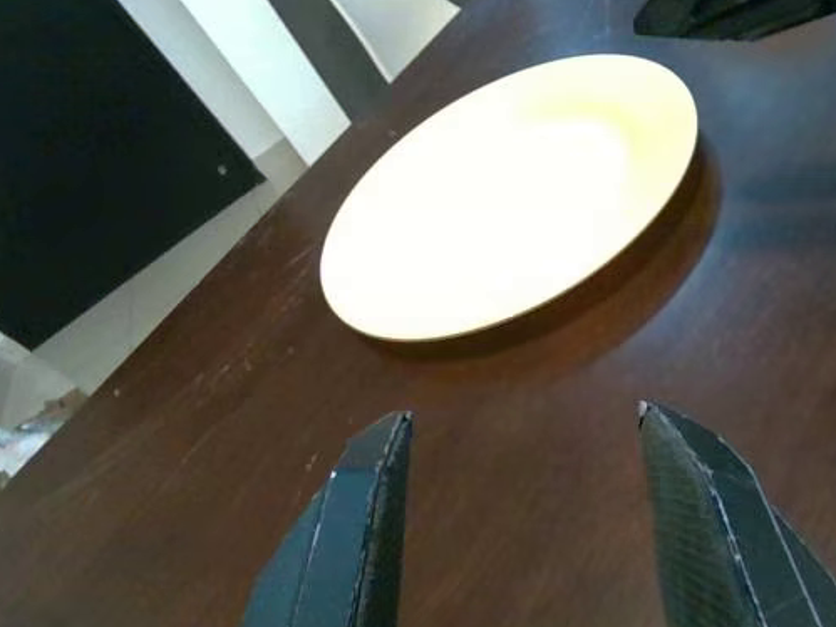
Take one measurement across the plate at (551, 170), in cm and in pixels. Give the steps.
True size ≈ 20.8 cm
Endpoints: (332, 310), (684, 86)
Apparent size = √((684 − 332)² + (310 − 86)²) = 417 px
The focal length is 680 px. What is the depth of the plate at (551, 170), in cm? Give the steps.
Depth = focal length × true size / apparent size = 680 × 20.8 / 417 = 33.9 cm
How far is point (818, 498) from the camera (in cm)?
19.1
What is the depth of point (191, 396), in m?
0.402
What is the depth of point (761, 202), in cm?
27.6
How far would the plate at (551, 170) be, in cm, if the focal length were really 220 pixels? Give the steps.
Depth = focal length × true size / apparent size = 220 × 20.8 / 417 = 11.0 cm
